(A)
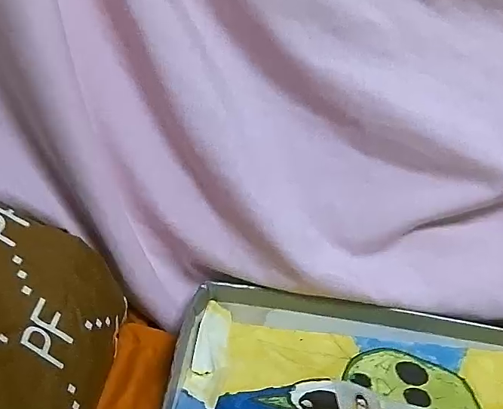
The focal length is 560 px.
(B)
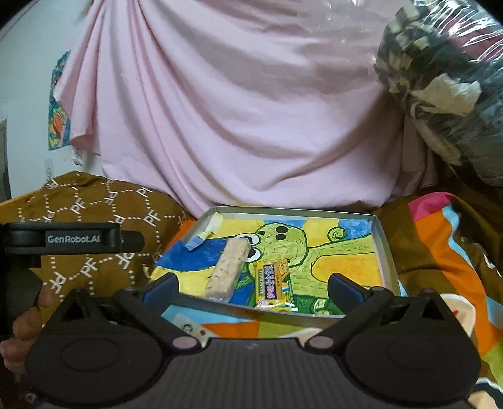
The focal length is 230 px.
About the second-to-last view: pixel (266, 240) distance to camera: 37.4 cm
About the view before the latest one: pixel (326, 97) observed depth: 38.7 cm
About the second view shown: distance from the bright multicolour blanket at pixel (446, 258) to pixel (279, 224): 32.4 cm
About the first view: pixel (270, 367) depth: 36.4 cm
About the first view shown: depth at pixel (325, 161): 39.3 cm
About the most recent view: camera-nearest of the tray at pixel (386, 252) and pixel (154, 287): pixel (154, 287)
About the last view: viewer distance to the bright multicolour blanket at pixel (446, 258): 24.7 cm
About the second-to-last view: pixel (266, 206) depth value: 37.2 cm
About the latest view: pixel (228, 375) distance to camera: 4.4 cm
